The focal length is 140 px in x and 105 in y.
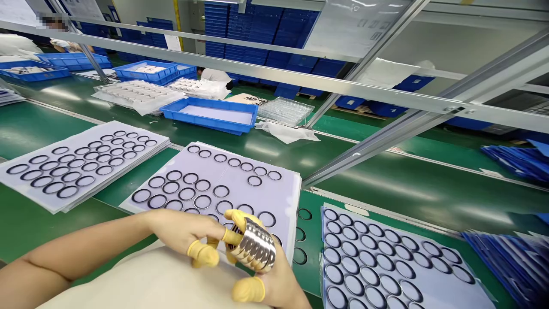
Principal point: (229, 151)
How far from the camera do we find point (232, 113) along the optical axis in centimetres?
92.4

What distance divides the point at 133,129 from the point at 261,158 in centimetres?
105.9

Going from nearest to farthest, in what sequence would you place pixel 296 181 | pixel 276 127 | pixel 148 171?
1. pixel 296 181
2. pixel 148 171
3. pixel 276 127

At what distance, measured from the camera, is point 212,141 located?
1.076 m

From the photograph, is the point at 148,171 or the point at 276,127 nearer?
the point at 148,171

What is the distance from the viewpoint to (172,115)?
813 mm

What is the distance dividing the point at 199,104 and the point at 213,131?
0.323 m

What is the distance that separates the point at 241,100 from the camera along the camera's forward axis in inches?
48.94

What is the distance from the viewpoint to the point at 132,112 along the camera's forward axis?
101.9 cm

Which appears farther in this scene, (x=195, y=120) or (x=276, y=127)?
(x=276, y=127)

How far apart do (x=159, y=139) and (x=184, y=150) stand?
218 millimetres

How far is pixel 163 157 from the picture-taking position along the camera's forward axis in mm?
746

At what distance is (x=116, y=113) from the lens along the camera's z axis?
103.3cm

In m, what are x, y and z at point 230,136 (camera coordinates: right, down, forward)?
(0.010, -0.146, 0.989)

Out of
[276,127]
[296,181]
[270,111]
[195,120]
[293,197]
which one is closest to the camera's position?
[293,197]

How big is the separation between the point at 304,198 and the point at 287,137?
1.646 feet

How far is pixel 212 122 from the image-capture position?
79.9 cm

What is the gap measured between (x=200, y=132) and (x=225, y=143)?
0.725 feet

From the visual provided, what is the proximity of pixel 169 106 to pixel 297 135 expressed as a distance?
0.884m

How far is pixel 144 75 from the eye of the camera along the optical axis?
3.761 feet

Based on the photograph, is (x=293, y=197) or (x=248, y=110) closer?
(x=293, y=197)

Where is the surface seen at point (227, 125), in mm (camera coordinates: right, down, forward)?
(-11, -202, 794)

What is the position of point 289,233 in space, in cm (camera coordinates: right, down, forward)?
(17.7, 32.0, 39.9)
